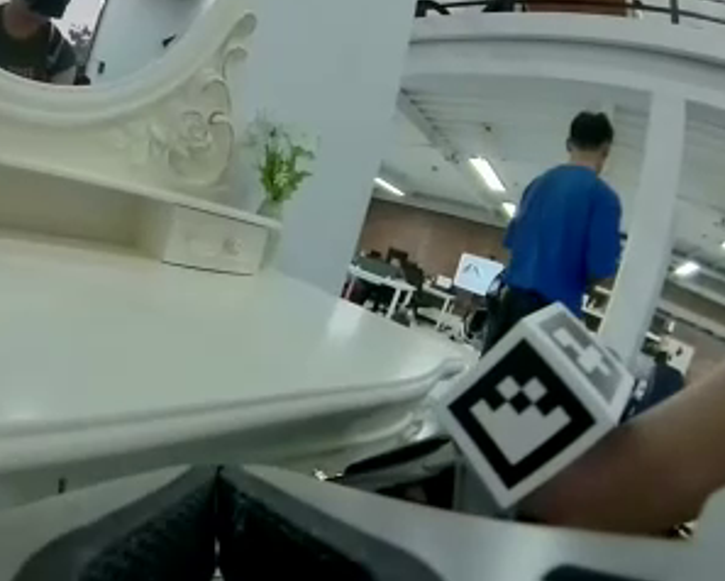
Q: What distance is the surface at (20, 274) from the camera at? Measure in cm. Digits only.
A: 20
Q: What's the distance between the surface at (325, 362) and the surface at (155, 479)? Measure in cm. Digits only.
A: 21
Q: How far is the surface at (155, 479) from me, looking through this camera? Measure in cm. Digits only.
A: 8
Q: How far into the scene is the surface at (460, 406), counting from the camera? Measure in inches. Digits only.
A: 8
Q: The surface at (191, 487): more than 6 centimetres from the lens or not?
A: yes
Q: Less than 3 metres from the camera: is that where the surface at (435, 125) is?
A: no
